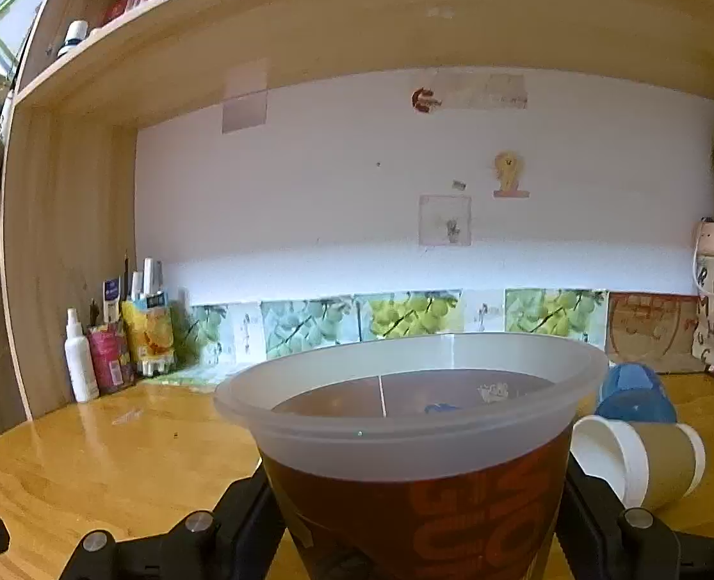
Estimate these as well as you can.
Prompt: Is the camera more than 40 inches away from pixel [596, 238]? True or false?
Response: False

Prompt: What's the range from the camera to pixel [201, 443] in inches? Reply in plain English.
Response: The distance between the lens and pixel [201, 443] is 13.4 inches.

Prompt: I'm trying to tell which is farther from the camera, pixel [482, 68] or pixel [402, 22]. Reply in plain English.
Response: From the camera's viewpoint, the farther of pixel [482, 68] and pixel [402, 22] is pixel [482, 68].

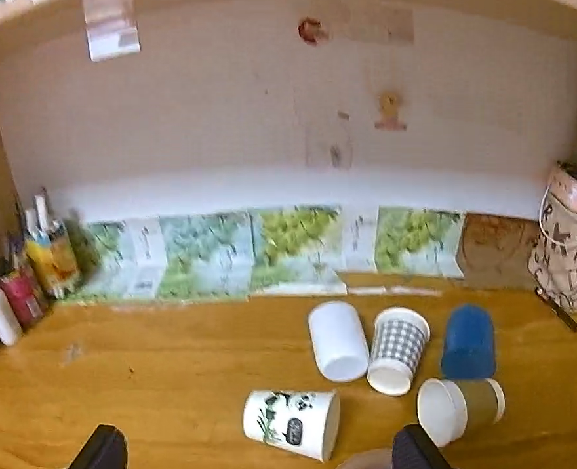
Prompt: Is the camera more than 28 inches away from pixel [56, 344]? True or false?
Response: False

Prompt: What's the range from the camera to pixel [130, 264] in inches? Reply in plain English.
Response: The distance between the lens and pixel [130, 264] is 27.1 inches.

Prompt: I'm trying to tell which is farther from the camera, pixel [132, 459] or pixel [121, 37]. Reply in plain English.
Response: From the camera's viewpoint, the farther of pixel [132, 459] and pixel [121, 37] is pixel [121, 37].

